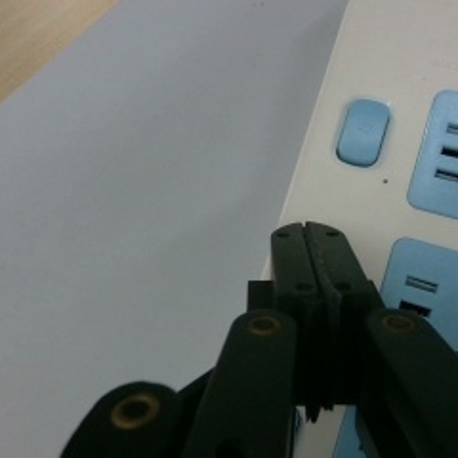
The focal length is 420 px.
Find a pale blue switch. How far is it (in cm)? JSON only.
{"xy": [365, 121], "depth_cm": 11.5}
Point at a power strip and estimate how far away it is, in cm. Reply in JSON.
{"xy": [443, 155], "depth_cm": 11.0}
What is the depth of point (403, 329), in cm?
7.0
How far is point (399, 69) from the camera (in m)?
0.117
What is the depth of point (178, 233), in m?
0.154
